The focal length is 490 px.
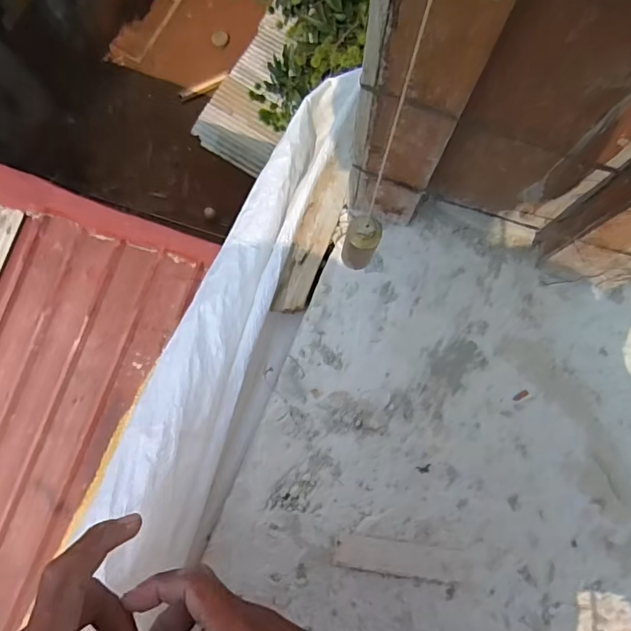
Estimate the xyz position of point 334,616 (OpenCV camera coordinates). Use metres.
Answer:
(0.017, 0.270, 0.437)

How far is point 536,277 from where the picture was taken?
1.600 ft

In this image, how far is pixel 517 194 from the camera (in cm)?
43.7

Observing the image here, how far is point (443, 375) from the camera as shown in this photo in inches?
18.60

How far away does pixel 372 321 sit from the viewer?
485mm

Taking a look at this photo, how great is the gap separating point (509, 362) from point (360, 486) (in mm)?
186

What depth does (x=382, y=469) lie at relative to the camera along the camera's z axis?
18.15 inches

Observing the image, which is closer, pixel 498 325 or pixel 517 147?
pixel 517 147

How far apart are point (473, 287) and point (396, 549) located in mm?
257

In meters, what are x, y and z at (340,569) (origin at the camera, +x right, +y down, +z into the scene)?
(0.023, 0.231, 0.442)

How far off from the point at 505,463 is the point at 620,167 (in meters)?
0.271

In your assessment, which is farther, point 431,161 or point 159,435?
point 159,435

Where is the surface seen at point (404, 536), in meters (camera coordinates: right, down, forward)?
(0.082, 0.203, 0.448)

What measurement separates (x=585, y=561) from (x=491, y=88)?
0.414 metres

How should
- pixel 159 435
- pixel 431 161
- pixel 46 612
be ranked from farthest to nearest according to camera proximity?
1. pixel 159 435
2. pixel 431 161
3. pixel 46 612

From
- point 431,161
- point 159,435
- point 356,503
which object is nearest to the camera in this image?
point 431,161

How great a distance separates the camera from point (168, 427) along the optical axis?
41.3cm

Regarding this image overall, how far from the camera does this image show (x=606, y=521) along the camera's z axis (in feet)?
1.455

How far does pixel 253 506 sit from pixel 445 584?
18.7 cm

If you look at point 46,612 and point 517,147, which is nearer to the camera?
point 46,612

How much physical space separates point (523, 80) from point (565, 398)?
298mm

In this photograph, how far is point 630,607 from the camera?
434 millimetres

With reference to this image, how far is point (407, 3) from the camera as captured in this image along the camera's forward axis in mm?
249
